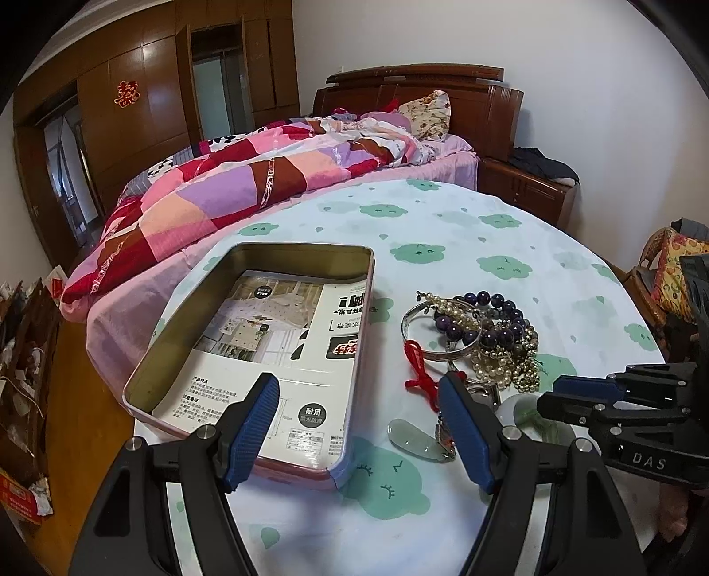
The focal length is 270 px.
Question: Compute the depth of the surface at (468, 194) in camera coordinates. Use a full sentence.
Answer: The surface at (468, 194) appears at a camera distance of 43.7 cm.

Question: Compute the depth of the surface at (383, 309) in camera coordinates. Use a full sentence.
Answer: The surface at (383, 309) appears at a camera distance of 25.3 cm.

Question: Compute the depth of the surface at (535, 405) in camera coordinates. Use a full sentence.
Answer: The surface at (535, 405) appears at a camera distance of 15.1 cm.

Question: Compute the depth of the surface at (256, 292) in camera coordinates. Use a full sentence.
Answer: The surface at (256, 292) appears at a camera distance of 27.1 cm.

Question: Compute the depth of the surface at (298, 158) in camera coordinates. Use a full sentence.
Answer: The surface at (298, 158) appears at a camera distance of 90.9 cm.

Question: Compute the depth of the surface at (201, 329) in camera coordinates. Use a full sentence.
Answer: The surface at (201, 329) appears at a camera distance of 22.3 cm.

